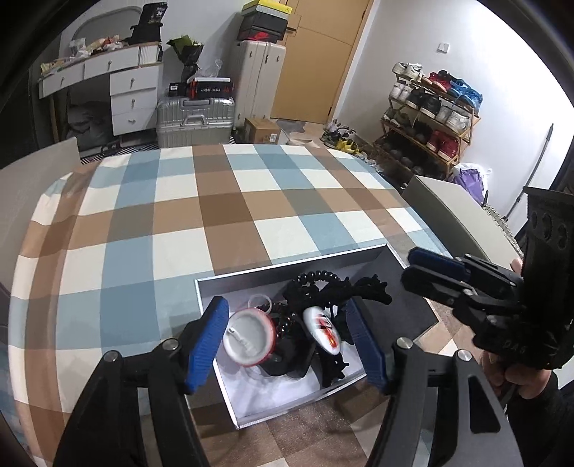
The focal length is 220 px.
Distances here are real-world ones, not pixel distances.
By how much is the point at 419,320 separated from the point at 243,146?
0.43m

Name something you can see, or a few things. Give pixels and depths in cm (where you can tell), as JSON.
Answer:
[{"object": "box", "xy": [390, 257], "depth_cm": 20.7}, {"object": "checked table", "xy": [215, 200], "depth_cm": 29.1}, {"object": "white-and-red ring", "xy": [249, 338]}]

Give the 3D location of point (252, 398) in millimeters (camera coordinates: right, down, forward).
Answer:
(-28, 122, 145)

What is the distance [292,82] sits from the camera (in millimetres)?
1707

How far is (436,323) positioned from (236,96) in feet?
5.20

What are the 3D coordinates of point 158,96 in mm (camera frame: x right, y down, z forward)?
(-850, -980, 1016)

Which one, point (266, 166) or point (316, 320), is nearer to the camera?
point (316, 320)

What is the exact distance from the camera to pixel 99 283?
0.17 meters

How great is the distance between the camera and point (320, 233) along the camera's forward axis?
11.69 inches

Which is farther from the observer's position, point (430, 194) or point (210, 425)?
point (430, 194)

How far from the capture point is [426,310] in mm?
169

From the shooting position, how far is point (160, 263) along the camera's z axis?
0.677 ft

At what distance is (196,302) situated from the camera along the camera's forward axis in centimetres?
19.1

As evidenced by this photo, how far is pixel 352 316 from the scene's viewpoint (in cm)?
10.3

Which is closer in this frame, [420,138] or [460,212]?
[460,212]

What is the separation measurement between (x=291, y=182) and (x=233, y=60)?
1.55 m

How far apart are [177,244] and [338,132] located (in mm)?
1922

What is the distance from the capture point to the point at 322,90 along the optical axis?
1.87 metres
